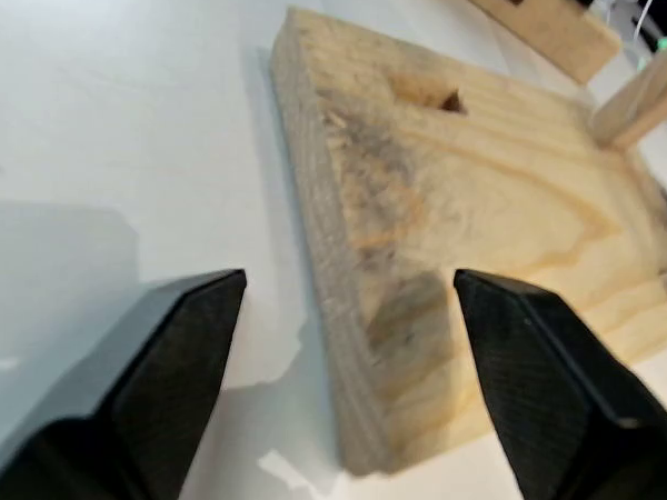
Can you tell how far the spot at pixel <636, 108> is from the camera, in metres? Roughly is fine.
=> about 0.20 metres
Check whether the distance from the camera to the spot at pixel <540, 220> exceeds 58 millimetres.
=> yes
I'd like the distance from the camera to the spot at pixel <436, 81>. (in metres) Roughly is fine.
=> about 0.15 metres
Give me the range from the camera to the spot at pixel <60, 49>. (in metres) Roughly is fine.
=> about 0.11 metres
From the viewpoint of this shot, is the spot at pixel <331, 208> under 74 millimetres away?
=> no
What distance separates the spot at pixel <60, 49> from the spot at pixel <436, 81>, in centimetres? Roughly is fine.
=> about 14 centimetres
